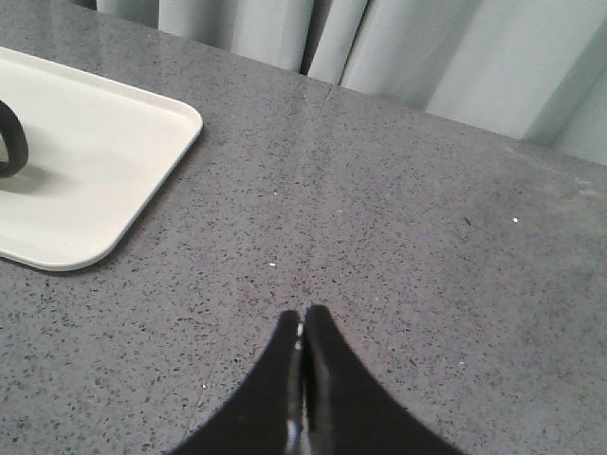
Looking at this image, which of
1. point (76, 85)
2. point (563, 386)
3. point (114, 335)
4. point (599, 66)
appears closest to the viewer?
point (114, 335)

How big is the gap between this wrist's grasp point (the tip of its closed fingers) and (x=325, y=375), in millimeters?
36

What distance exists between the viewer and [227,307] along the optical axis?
311 mm

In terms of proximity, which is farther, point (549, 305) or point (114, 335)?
point (549, 305)

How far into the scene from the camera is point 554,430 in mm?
294

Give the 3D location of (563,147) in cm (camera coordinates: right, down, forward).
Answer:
(33.3, -8.7, 59.5)

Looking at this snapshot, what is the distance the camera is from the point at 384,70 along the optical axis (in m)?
0.563

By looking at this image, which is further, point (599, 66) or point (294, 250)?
point (599, 66)

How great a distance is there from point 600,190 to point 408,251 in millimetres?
286

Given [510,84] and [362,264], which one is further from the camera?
[510,84]

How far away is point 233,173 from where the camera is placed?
0.412 metres

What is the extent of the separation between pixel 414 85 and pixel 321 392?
22.25 inches

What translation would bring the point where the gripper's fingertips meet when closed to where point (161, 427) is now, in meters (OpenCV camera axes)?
(-0.076, 0.080, 0.133)

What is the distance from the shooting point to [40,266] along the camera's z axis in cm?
29.2

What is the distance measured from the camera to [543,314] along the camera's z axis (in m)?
0.365

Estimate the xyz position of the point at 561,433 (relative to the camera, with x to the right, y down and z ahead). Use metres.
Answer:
(0.163, 0.136, 0.294)

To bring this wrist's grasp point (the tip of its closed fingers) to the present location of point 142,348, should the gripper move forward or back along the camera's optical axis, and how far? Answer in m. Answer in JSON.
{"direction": "forward", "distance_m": 0.162}

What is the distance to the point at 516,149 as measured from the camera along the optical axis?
54.9 cm

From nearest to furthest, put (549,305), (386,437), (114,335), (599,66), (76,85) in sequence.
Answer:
(386,437), (114,335), (549,305), (76,85), (599,66)

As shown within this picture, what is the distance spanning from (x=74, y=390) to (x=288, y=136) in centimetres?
30.1

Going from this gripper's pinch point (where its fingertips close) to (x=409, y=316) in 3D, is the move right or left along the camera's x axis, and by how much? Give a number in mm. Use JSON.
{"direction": "right", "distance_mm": 75}

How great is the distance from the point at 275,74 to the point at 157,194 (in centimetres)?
25.8

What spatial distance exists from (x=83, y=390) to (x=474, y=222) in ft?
1.120

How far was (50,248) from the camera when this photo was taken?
0.314m

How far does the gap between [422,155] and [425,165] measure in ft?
0.051

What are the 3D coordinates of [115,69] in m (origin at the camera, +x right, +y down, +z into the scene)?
(-0.195, -0.155, 0.497)

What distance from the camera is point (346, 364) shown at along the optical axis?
85mm
